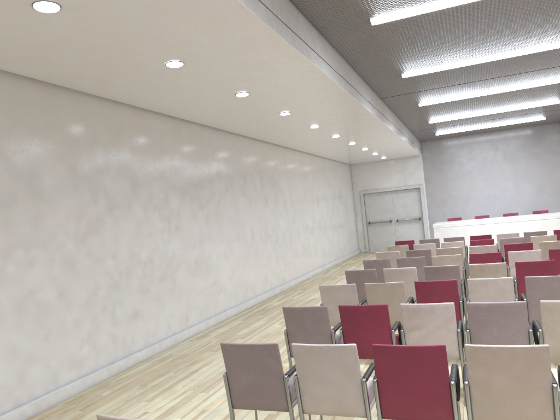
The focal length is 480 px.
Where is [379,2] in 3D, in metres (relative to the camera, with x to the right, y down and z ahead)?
(1.10, -2.31, 5.38)

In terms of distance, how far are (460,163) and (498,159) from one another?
1280 millimetres

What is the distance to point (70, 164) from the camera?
18.8 ft

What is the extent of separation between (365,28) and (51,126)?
3.95 metres

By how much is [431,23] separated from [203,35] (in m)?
3.19

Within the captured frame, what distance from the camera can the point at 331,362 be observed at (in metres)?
3.17

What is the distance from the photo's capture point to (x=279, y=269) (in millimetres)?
11377

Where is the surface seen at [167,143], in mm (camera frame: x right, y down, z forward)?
(-1766, -1060, 7622)

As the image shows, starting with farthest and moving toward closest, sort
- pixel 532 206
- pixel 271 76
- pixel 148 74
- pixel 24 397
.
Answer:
pixel 532 206 → pixel 271 76 → pixel 148 74 → pixel 24 397

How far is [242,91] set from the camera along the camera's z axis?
6.62 metres

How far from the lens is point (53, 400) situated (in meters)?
5.10

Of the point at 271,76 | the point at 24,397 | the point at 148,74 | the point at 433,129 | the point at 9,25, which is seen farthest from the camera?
the point at 433,129

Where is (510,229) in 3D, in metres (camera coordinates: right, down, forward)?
(6.56, 0.56, 13.81)

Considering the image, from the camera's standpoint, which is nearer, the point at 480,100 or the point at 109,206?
the point at 109,206

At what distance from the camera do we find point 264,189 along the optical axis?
1105 centimetres

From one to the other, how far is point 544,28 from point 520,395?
5.85 metres

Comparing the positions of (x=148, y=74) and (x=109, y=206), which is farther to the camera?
(x=109, y=206)

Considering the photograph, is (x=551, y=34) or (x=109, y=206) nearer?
(x=109, y=206)

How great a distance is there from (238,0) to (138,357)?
4.68 metres

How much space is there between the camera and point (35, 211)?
17.1 feet

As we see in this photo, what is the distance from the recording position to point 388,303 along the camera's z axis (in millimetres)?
5490

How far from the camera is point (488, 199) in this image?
17.4 m

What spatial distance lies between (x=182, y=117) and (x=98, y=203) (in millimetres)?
2412
